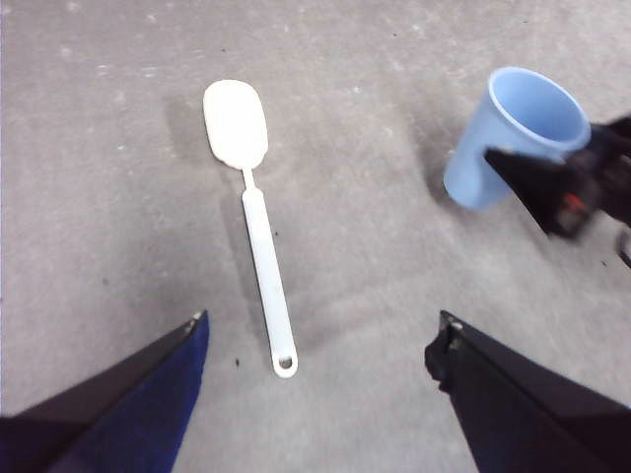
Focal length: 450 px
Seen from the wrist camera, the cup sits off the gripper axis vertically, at 2.6 cm up.
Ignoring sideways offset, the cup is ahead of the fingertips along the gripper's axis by 23.6 cm.
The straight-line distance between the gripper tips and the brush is 25.9 cm.
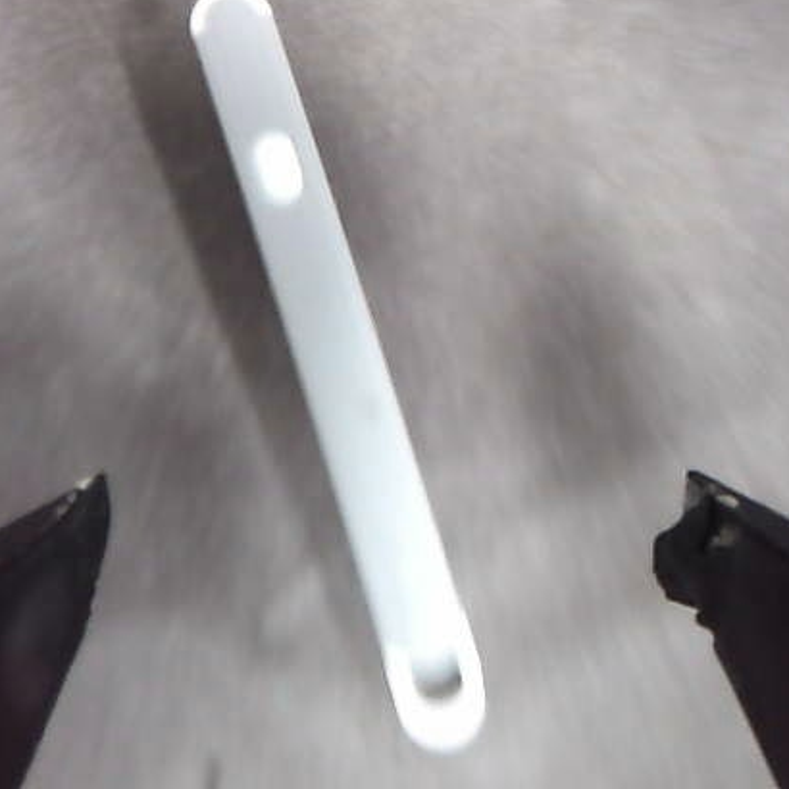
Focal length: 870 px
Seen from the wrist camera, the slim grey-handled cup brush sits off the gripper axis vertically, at 0.6 cm up.
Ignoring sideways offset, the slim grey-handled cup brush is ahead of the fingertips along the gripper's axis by 6.8 cm.
